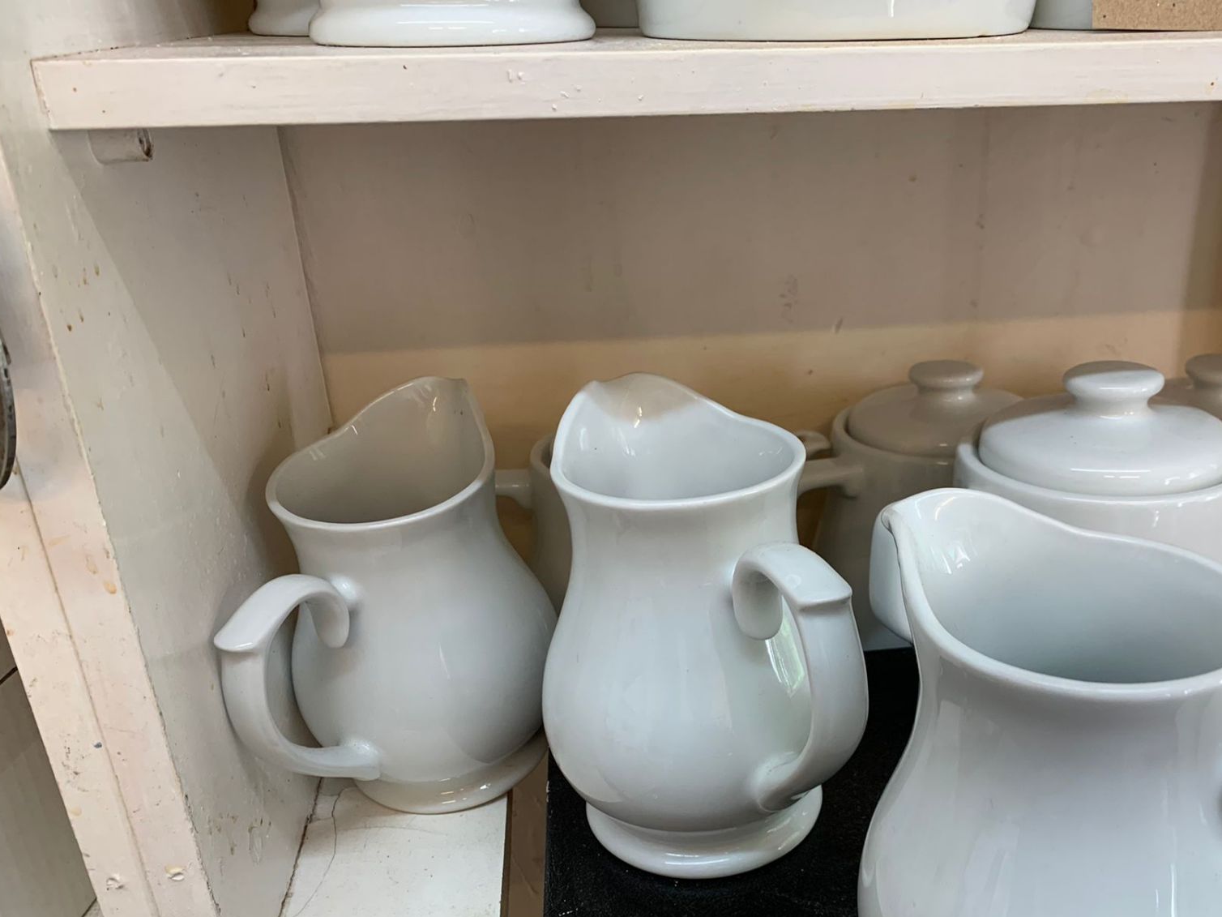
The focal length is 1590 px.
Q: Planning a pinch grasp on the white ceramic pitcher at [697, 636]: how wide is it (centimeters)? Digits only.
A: 9.9
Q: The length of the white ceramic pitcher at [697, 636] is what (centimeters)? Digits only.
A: 16.6
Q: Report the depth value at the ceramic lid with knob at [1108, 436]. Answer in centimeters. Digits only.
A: 56.8
